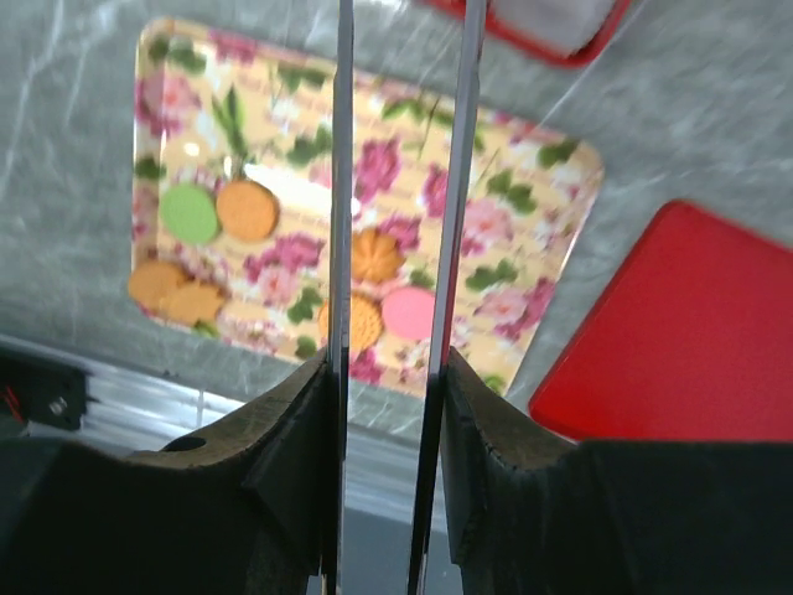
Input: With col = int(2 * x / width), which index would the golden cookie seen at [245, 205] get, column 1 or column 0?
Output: column 0
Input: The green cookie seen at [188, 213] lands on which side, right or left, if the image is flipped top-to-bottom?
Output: left
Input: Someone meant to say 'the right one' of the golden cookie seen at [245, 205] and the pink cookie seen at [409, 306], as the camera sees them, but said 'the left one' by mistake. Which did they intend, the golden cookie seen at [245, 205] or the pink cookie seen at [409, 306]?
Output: the pink cookie
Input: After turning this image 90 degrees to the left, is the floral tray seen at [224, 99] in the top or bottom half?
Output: bottom
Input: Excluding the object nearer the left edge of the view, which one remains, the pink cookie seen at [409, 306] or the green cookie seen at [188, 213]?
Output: the pink cookie
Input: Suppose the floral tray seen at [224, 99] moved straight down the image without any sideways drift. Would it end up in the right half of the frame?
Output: no
